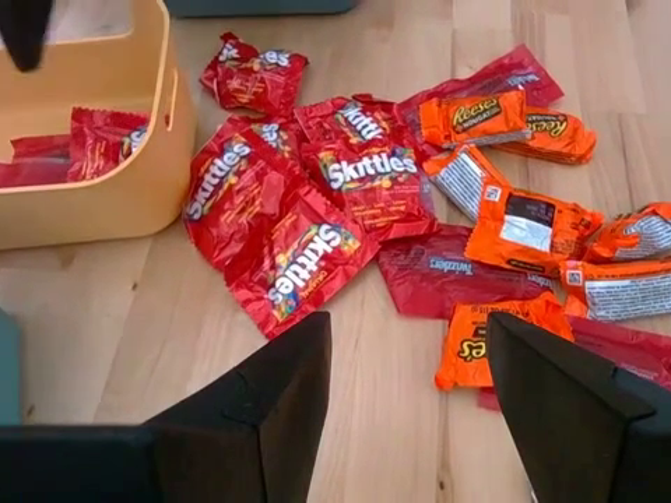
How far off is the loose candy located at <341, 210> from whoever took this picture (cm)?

27.9 cm

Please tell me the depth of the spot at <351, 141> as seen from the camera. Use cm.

29.9 cm

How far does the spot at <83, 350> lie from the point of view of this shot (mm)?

274 mm

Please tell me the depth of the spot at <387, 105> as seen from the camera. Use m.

0.315 m

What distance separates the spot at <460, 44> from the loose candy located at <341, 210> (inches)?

7.2 in

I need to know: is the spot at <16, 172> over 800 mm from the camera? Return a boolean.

False

